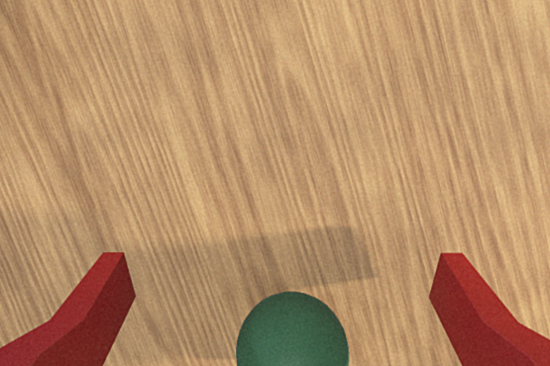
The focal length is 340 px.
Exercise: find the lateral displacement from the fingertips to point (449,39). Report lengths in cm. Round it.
right 6 cm
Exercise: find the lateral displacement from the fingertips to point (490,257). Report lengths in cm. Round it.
right 8 cm
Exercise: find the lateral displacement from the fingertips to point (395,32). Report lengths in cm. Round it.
right 4 cm
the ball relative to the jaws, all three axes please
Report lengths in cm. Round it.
right 0 cm, down 1 cm, back 2 cm
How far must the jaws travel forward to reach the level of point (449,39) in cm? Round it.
4 cm
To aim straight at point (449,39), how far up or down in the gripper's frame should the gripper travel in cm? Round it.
up 7 cm
